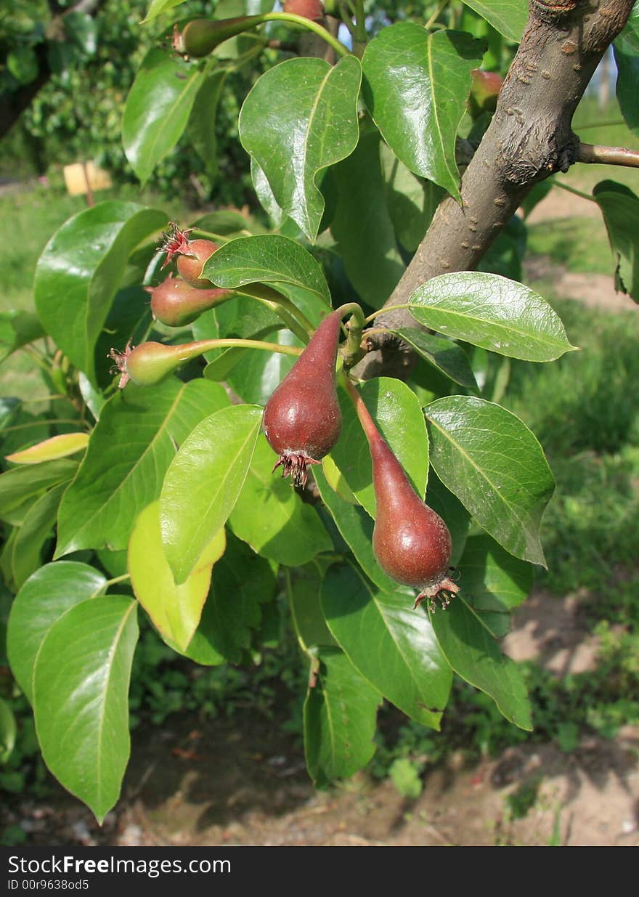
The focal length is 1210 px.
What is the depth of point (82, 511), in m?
0.336
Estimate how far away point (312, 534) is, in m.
0.326
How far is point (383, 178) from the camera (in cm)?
37.1
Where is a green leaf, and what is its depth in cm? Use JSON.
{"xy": [87, 699], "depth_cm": 35.9}
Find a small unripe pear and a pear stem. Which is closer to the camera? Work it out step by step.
Small unripe pear: at (405, 526), depth ≈ 26.0 cm
Pear stem: at (229, 343), depth ≈ 29.5 cm
Depths: 26.0 < 29.5
Closer: small unripe pear
